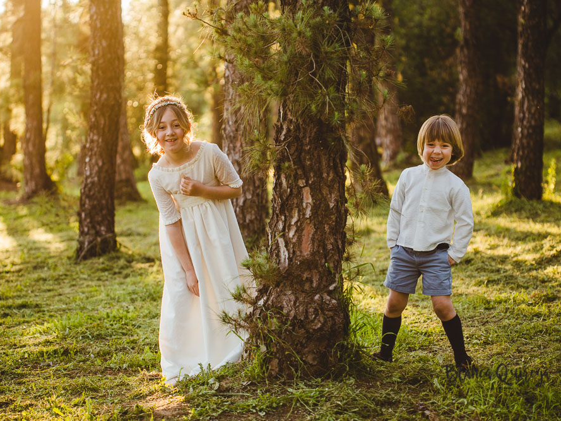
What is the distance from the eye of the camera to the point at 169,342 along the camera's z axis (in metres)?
3.60

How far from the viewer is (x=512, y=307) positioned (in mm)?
4538

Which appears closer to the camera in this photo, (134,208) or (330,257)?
(330,257)

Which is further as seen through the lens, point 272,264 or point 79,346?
point 79,346

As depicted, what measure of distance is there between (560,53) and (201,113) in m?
17.5

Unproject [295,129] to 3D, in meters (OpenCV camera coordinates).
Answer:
(0.09, -0.49, 3.06)

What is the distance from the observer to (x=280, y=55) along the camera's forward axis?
2.87 metres

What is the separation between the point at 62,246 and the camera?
29.0ft

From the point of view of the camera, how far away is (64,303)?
5689mm

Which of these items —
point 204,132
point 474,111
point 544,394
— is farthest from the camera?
point 204,132

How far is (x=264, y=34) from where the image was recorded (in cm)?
286

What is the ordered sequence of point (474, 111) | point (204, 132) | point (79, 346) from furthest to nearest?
point (204, 132) > point (474, 111) > point (79, 346)

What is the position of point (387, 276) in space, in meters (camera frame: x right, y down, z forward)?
(0.73, 0.45, 3.41)

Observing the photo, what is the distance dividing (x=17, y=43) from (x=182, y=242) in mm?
15002

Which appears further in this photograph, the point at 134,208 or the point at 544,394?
the point at 134,208

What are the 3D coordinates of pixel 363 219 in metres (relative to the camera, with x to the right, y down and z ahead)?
(0.53, 0.06, 3.20)

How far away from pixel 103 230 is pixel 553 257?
241 inches

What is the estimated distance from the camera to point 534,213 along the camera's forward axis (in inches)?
304

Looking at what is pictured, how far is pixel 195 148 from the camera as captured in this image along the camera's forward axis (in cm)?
359

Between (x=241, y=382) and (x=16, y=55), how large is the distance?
15.7m

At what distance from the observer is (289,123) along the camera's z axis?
3070mm

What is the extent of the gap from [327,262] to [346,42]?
1.33 metres

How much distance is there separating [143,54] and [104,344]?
55.9 feet
